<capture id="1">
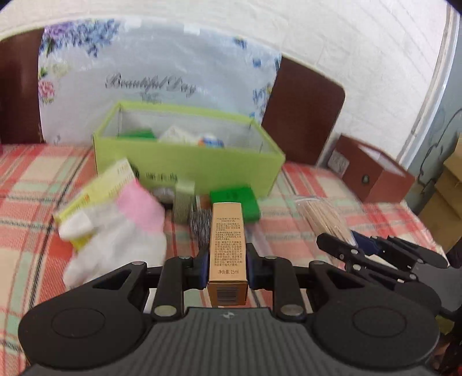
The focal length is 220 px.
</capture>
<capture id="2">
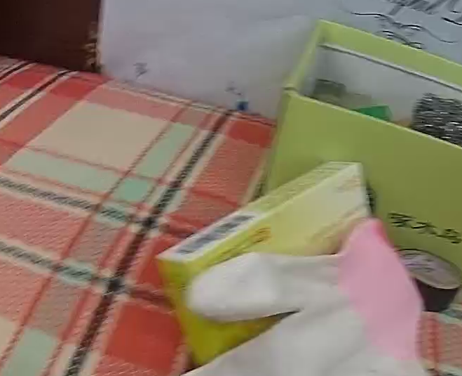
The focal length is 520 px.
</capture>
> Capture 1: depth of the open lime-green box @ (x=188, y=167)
28.6 cm
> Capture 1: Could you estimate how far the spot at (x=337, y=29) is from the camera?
33.8 cm
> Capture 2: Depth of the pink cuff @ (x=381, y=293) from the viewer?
23.6 cm
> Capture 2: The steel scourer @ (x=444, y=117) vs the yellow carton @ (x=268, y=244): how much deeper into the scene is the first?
8.8 cm
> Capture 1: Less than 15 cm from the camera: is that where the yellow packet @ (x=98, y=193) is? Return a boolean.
false
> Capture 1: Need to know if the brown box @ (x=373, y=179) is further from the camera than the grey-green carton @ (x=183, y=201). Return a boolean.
true
